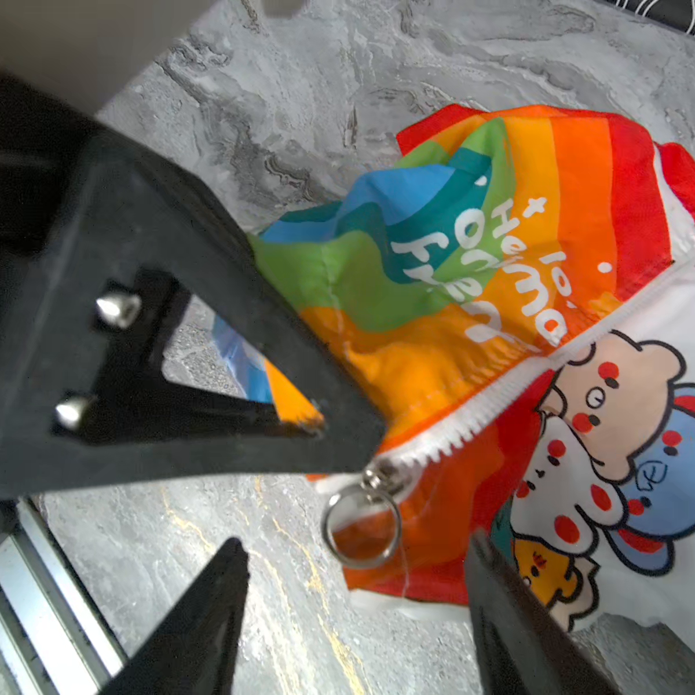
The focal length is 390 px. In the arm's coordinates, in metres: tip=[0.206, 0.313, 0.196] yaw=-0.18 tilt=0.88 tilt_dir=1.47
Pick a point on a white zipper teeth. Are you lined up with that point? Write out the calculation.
White zipper teeth: at (474, 416)
Spot straight below the gripper: (356, 553)
Gap right in the picture ≈ 0.035 m
Gap up in the picture ≈ 0.033 m
Picture right, in the arm's axes = (cos(yaw), sin(yaw)) = (cos(-0.18), sin(-0.18)) = (0.984, -0.179)
Picture up, in the arm's axes = (-sin(yaw), cos(yaw)) = (0.179, 0.984)
Move = gap right × picture right + gap up × picture up = 0.035 × (0.984, -0.179) + 0.033 × (0.179, 0.984) = (0.040, 0.026) m
Goal = tip + move = (0.206, 0.313) + (0.040, 0.026) = (0.246, 0.339) m
Distance to move = √(0.040² + 0.026²) = 0.048 m
Lined up (within 0.02 m)? 0.048 ≥ 0.02, so no
